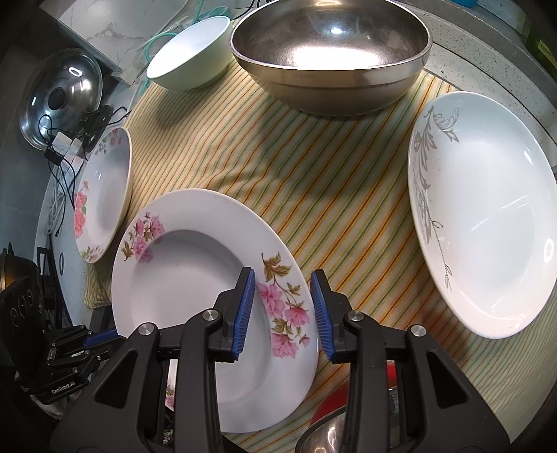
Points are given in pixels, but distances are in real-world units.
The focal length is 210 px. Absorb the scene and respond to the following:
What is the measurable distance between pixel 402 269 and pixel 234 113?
0.622 ft

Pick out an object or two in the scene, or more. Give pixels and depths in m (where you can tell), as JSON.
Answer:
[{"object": "striped cloth", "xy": [313, 181], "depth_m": 0.147}, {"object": "larger rose-patterned plate", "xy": [104, 188], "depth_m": 0.232}, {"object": "grey vine", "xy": [425, 155], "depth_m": 0.115}, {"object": "big steel bowl", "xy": [331, 52], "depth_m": 0.137}, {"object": "pale green bowl", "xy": [189, 59], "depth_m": 0.140}, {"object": "pot lid", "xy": [62, 93]}]

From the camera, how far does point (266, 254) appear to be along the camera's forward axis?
0.122 m

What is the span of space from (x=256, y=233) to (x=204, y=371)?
8.5 cm

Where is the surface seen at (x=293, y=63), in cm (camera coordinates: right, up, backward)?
(1.2, 13.0, -14.2)

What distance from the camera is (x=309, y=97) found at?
0.365 feet

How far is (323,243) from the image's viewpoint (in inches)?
5.46

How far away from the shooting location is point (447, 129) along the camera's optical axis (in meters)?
0.114

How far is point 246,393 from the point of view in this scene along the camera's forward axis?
0.382 feet

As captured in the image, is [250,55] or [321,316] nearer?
[321,316]

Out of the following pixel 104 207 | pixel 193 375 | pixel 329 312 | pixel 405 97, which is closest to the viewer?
pixel 193 375

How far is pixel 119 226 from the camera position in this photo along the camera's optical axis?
18.9cm

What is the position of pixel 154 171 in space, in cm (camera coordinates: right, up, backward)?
(-13.6, 5.3, -20.2)

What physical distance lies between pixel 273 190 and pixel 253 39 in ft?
0.423

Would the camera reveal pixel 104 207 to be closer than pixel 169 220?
No

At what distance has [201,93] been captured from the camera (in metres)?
0.205

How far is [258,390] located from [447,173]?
201mm

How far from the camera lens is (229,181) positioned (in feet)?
0.548
